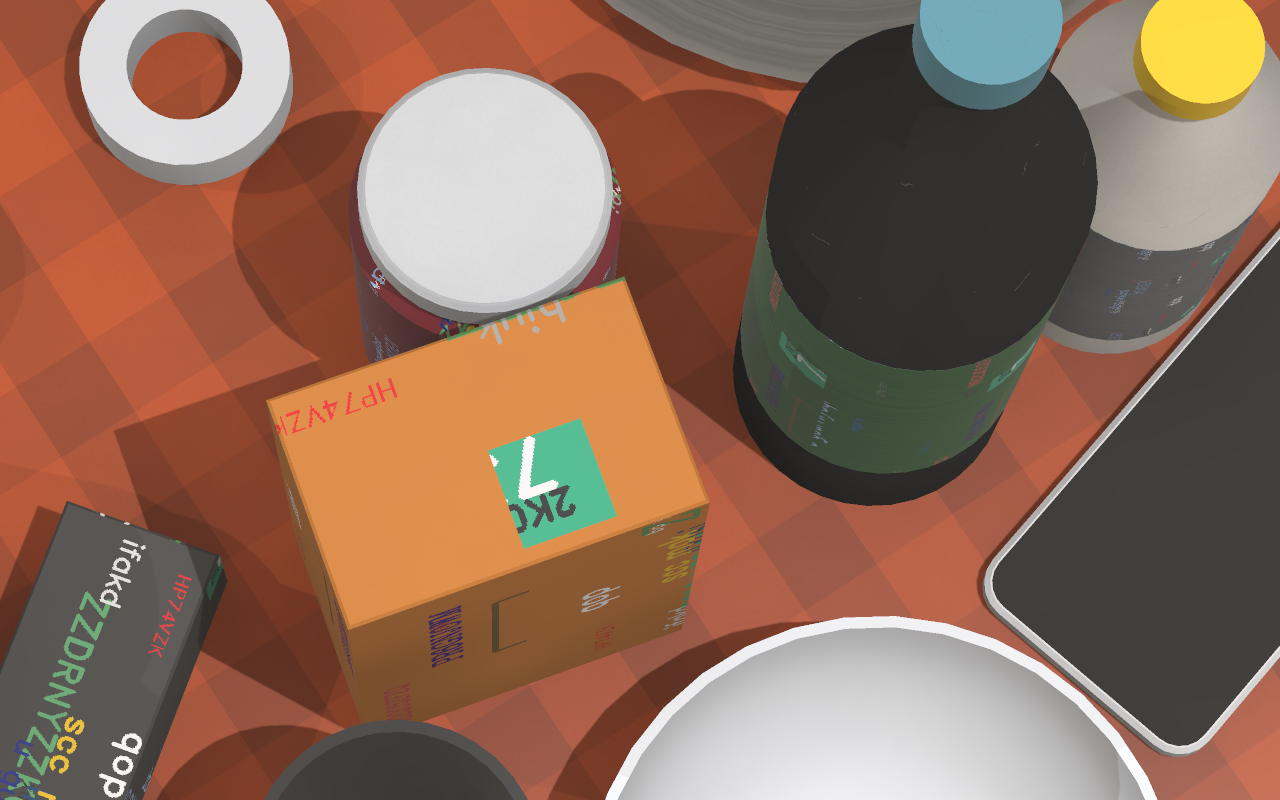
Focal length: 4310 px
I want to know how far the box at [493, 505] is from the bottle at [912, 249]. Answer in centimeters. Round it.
Roughly 12 centimetres.
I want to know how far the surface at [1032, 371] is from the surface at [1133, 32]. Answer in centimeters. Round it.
Roughly 16 centimetres.
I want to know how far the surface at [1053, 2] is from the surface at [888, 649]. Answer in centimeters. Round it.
Roughly 28 centimetres.
